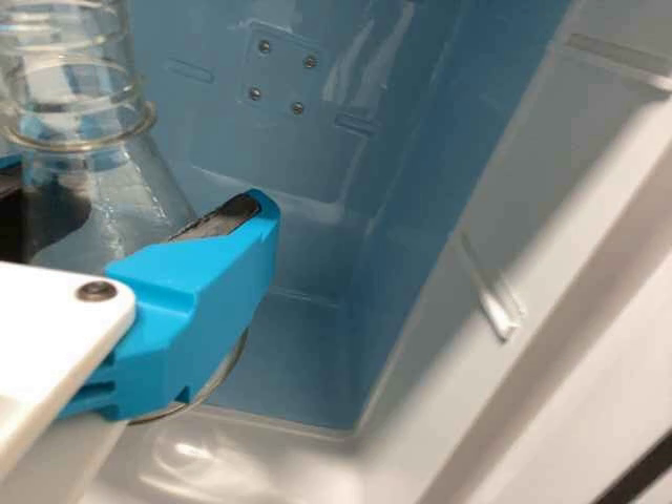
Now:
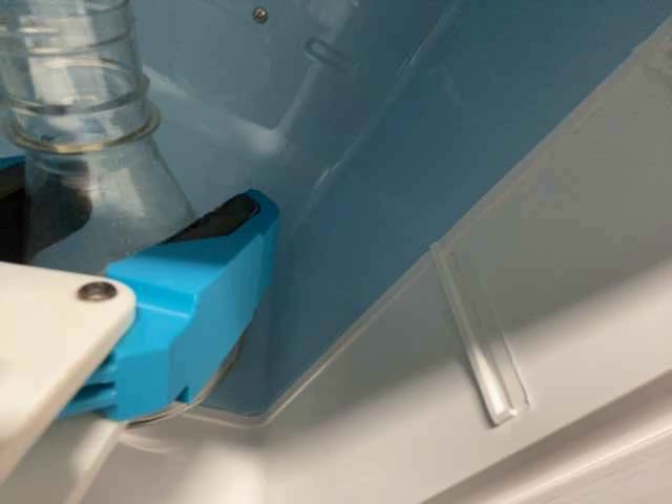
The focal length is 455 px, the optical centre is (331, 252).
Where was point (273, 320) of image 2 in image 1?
[352, 350]
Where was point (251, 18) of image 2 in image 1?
[290, 111]
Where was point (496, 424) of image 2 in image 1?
[505, 339]
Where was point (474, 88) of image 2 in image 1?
[461, 114]
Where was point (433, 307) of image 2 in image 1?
[456, 279]
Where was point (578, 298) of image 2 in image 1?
[539, 226]
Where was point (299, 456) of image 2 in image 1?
[384, 445]
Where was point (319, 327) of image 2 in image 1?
[385, 336]
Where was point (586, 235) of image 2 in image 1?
[538, 181]
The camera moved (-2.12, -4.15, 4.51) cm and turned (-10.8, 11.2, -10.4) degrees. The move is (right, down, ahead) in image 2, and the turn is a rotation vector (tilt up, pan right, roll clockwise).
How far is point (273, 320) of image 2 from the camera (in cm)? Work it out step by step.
Same point in image 1: (352, 350)
Lens distortion: small
Without the rotation = (352, 350) rotated by (10.8, -11.2, 10.4) degrees = (253, 258)
Parallax in y = 258 - 320 = -62 px
Pixels from centre = 258 - 252 = 6 px
Depth = (focal length · move down - pixels from centre · move ahead) / parallax = (455 · (-4.15) - 6 · 4.51) / (-62) = (-1888.25 - 27.06) / (-62) = -1915.31 / (-62) = 30.9 cm
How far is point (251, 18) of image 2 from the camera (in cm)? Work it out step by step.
Same point in image 1: (290, 111)
Lens distortion: small
Without the rotation = (290, 111) rotated by (10.8, -11.2, 10.4) degrees = (229, -11)
Parallax in y = -11 - 18 = -29 px
Pixels from centre = -11 - 252 = -263 px
Depth = (focal length · move down - pixels from centre · move ahead) / parallax = (455 · (-4.15) - (-263) · 4.51) / (-29) = (-1888.25 - (-1186.13)) / (-29) = -702.12 / (-29) = 24.2 cm
